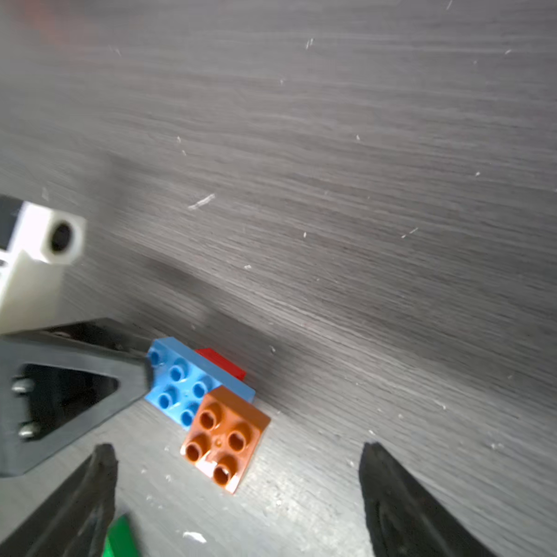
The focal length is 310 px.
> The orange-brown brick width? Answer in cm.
3.1 cm.
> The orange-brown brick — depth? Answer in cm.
14.4 cm.
